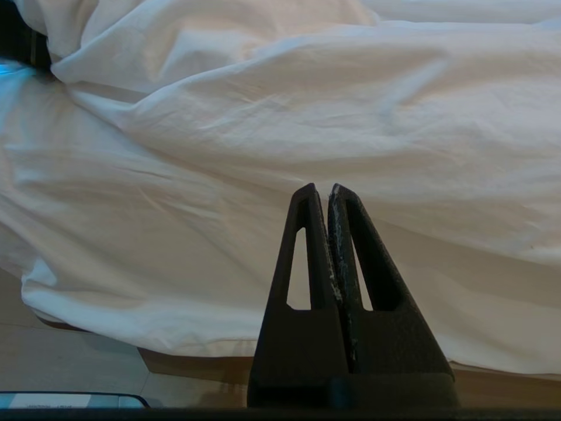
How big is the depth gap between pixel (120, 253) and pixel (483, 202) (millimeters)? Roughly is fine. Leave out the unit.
177
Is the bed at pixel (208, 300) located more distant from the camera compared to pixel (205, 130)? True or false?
True.
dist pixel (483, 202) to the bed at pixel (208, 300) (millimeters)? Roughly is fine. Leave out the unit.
331
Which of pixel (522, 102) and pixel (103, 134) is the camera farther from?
pixel (103, 134)
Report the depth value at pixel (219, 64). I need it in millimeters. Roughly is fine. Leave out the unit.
327
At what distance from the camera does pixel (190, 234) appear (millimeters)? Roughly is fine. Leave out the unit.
410
